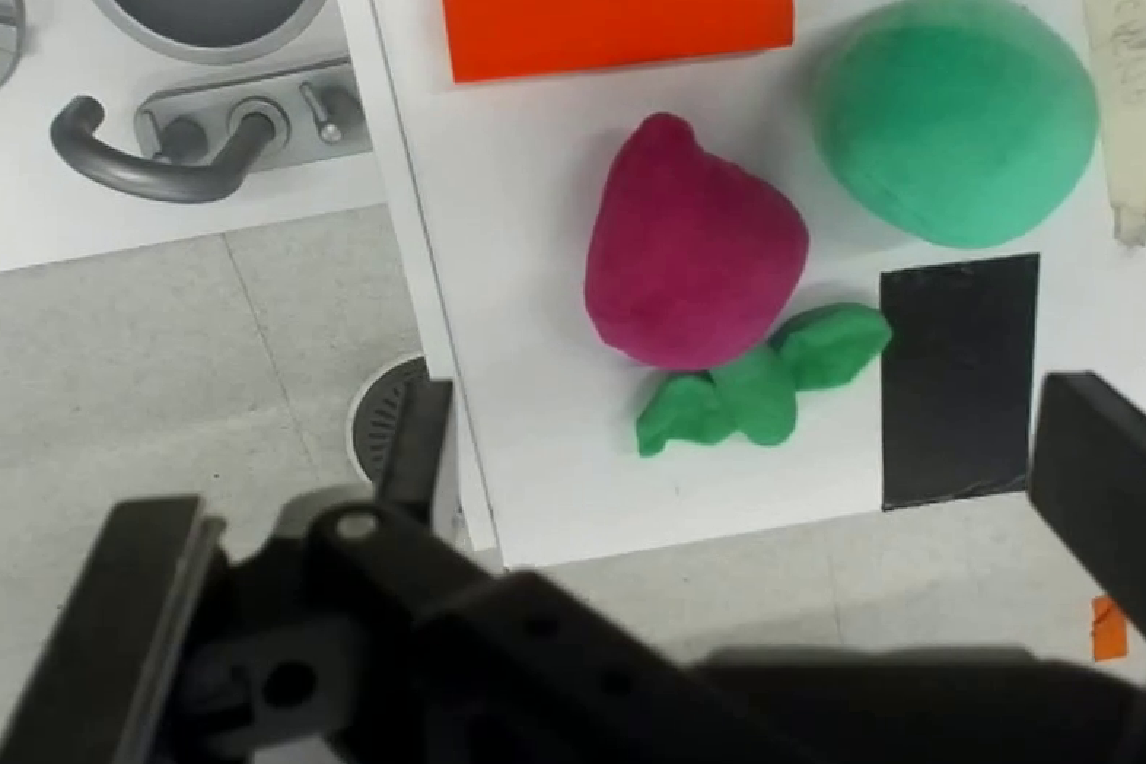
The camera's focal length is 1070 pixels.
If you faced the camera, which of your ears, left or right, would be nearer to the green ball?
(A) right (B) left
(B)
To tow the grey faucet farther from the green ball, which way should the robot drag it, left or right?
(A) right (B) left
(B)
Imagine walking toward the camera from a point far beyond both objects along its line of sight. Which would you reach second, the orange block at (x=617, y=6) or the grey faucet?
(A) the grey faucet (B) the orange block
(B)
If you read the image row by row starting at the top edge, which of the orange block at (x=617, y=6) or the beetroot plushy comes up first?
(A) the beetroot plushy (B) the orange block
(B)
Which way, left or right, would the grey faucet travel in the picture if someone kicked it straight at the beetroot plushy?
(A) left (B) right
(B)
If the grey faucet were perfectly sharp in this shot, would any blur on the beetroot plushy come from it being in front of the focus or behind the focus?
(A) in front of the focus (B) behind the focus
(A)
